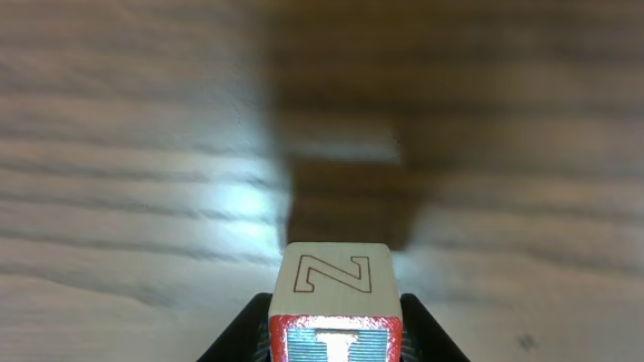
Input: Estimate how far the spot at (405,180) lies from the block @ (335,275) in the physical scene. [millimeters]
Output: 31
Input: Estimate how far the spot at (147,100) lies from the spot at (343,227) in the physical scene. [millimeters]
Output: 61
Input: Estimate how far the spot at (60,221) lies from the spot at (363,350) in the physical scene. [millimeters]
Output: 95
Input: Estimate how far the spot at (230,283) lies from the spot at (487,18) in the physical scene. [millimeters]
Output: 101
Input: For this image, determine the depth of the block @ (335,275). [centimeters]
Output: 9.0
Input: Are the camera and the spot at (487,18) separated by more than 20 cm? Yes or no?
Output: no
